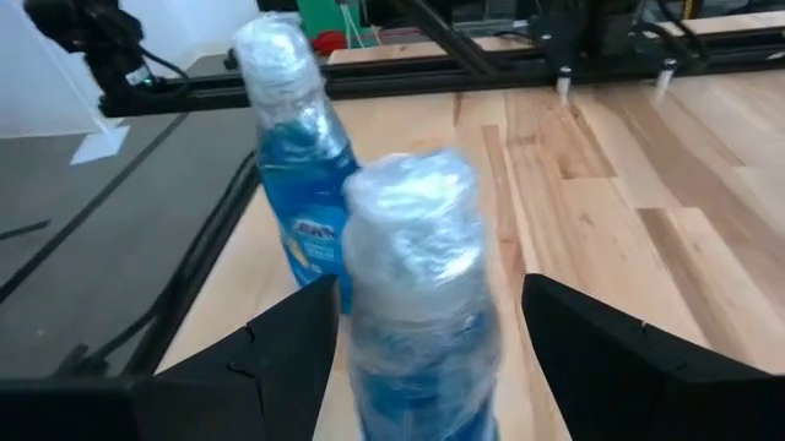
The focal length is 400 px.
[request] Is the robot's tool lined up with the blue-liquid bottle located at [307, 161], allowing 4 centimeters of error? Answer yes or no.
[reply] No.
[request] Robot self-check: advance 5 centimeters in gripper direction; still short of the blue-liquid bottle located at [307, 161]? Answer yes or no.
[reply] Yes.
